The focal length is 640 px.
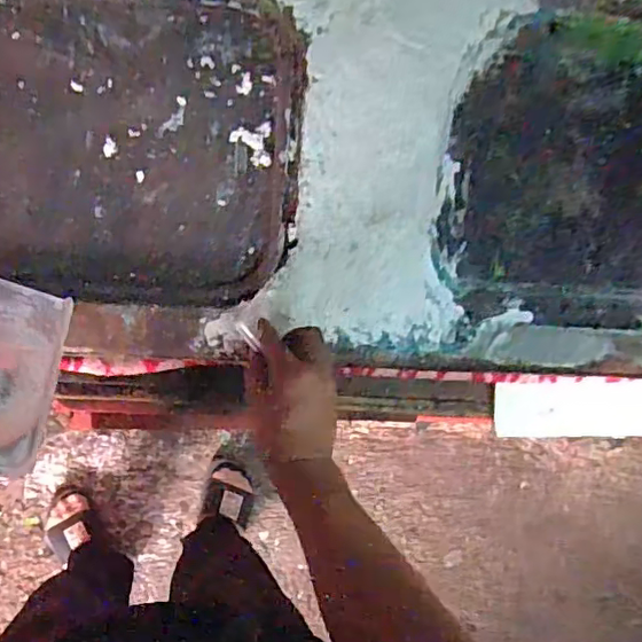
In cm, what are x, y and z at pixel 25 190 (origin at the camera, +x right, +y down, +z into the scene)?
(-26.1, -11.3, 55.7)

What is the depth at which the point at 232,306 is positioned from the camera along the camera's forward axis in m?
0.585

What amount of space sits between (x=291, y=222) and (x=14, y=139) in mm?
252

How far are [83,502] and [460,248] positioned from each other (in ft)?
2.794

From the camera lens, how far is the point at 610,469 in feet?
5.019

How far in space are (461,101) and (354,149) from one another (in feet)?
0.353

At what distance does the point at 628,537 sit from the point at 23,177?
1.508m

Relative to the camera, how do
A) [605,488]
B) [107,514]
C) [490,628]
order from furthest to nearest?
[605,488] → [490,628] → [107,514]

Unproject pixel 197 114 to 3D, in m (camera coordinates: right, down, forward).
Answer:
(-0.116, -0.176, 0.607)

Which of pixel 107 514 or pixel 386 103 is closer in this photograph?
pixel 386 103

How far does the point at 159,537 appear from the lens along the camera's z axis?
1.208 metres

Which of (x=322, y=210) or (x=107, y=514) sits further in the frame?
(x=107, y=514)

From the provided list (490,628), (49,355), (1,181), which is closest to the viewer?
(49,355)

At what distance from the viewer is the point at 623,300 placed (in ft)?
2.335

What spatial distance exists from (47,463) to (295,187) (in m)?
0.837

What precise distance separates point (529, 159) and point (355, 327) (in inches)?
8.67

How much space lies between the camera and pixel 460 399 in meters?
0.733

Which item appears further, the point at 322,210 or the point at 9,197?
the point at 322,210

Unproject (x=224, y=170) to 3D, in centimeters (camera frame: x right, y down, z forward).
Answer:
(-9.3, -12.9, 61.2)

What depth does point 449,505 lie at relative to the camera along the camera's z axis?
143.0 centimetres

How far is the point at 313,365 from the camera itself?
1.862 feet

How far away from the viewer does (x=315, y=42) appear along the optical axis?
622mm

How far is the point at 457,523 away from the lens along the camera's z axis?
56.23 inches
